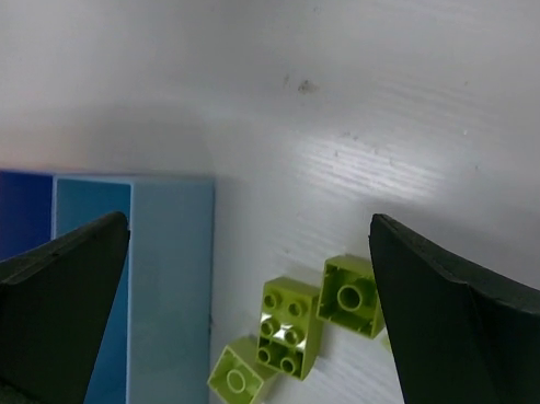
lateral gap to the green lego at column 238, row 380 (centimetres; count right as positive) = -1
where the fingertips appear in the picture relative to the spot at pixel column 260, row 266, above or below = above
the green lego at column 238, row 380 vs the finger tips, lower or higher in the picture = lower
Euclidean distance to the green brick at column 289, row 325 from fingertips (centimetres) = 12
